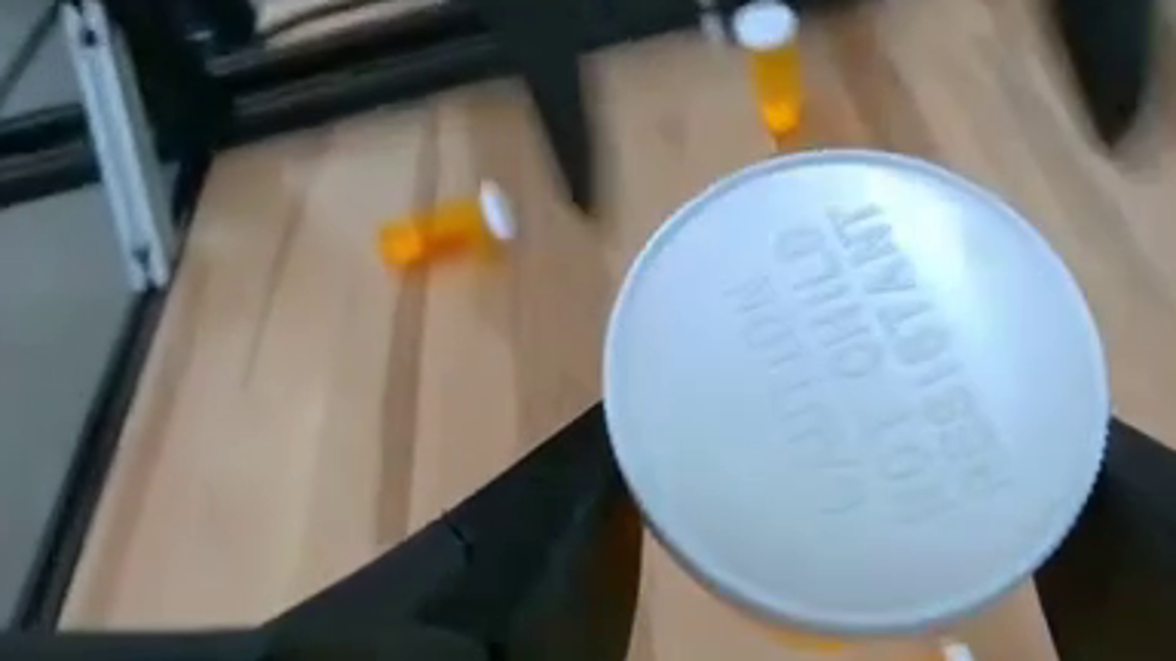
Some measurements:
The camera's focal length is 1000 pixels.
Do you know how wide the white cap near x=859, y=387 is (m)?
Close to 0.045 m.
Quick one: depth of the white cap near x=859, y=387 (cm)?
It's roughly 8.9 cm from the lens.
